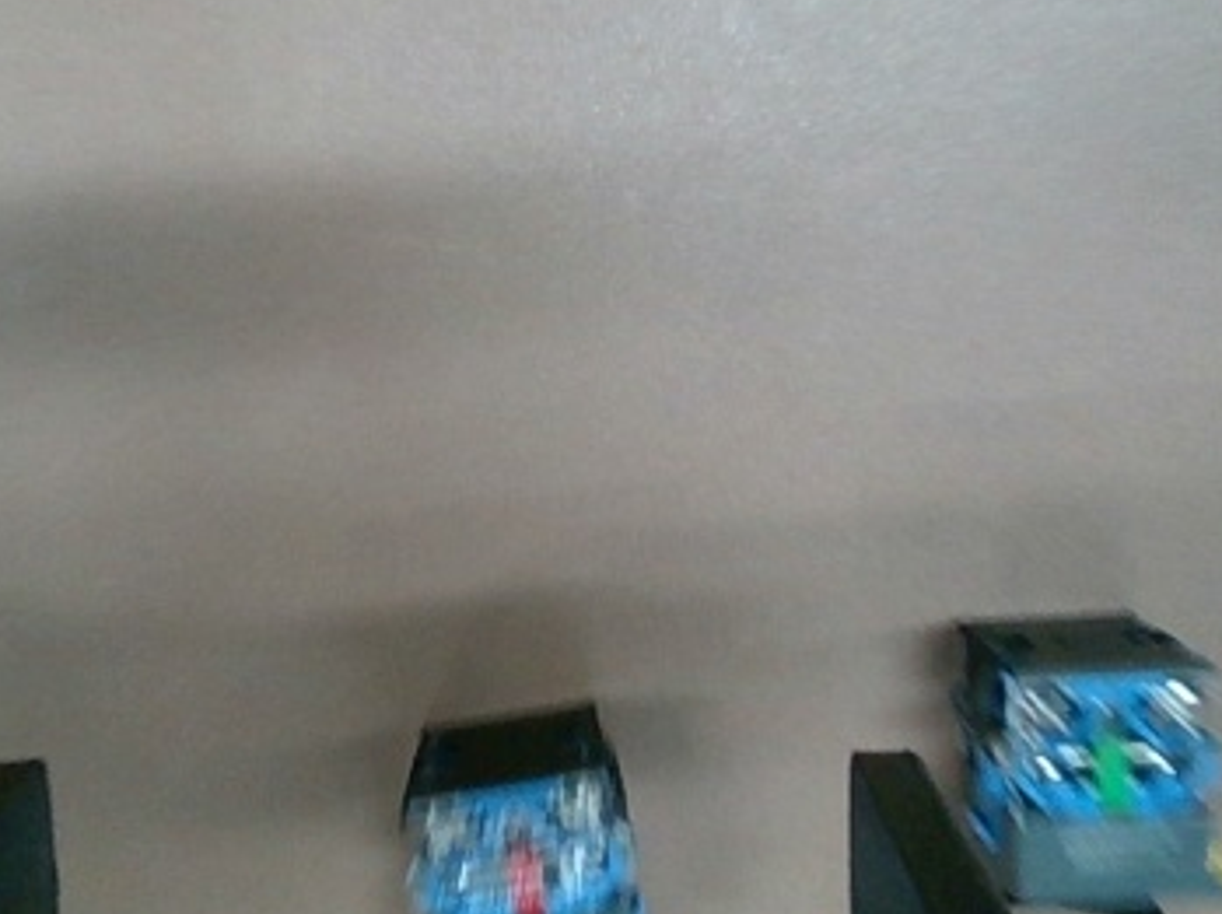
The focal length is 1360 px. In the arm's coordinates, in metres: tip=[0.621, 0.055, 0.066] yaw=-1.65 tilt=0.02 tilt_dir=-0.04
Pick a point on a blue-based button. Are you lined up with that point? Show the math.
Blue-based button: pixel (526, 870)
Where the gripper would land: (474, 595)
Gap right in the picture: about 0.009 m
Gap up in the picture: about -0.034 m
Picture right, in the arm's axes = (cos(yaw), sin(yaw)) = (cos(-1.65), sin(-1.65)) = (-0.079, -0.997)
Picture up, in the arm's axes = (-sin(yaw), cos(yaw)) = (0.997, -0.079)
Move = gap right * picture right + gap up * picture up = 0.009 * (-0.079, -0.997) + (-0.034) * (0.997, -0.079) = (-0.035, -0.006) m
Target = tip + move = (0.621, 0.055) + (-0.035, -0.006) = (0.586, 0.049) m
Length of the move = sqrt((-0.035)^2 + (-0.006)^2) = 0.036 m
Lined up (within 0.02 m)? 0.036 >= 0.02, so no
